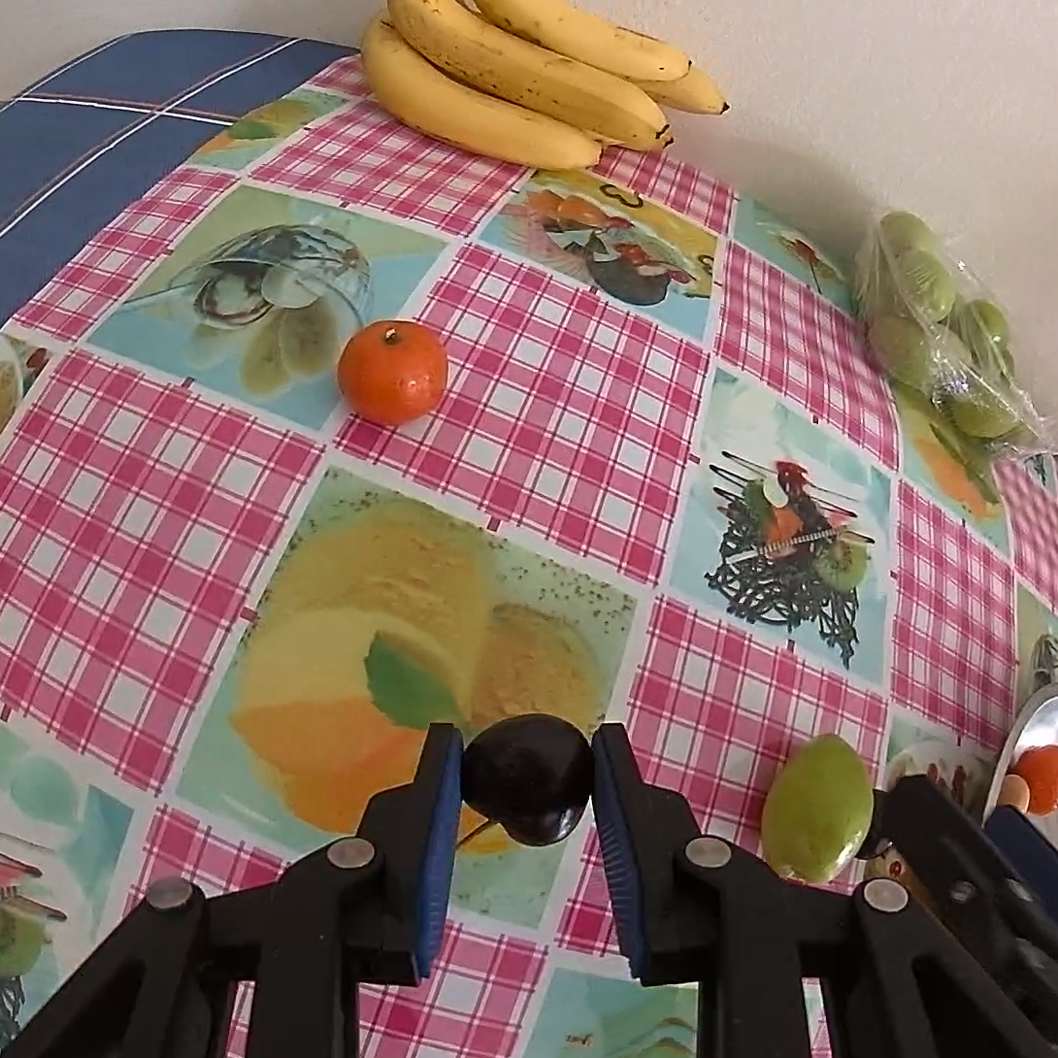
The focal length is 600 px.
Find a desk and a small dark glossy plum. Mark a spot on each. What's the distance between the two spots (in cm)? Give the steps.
Desk: at (523, 388), depth ≈ 21.9 cm
Small dark glossy plum: at (523, 777), depth ≈ 11.2 cm
Difference in the image plane ≈ 11.3 cm
Depth difference = 21.9 - 11.2 = 10.7 cm
Total distance = √(difference in the image plane² + depth difference²) = √(11.3² + 10.7²) = 15.6 cm
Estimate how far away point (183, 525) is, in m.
0.168
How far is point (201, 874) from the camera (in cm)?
13.7
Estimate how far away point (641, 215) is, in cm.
28.7
